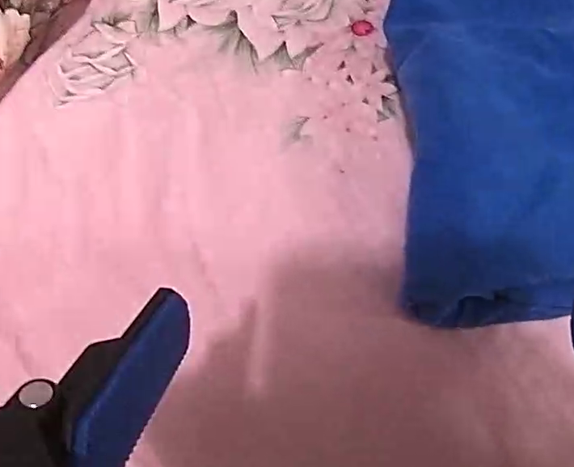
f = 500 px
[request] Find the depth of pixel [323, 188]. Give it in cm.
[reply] 22.6
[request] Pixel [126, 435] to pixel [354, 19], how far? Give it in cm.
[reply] 26.6
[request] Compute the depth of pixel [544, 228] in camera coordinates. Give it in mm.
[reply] 157
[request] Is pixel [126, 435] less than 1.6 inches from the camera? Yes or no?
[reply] No
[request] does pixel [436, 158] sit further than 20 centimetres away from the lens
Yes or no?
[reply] No
